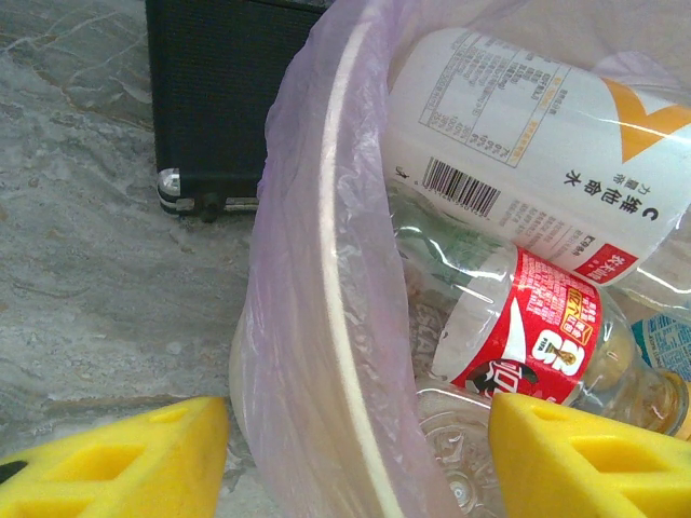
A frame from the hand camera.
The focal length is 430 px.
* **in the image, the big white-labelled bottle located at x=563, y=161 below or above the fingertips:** above
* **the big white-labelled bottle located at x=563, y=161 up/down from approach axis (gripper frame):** 4 cm up
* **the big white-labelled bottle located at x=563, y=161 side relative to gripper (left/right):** right
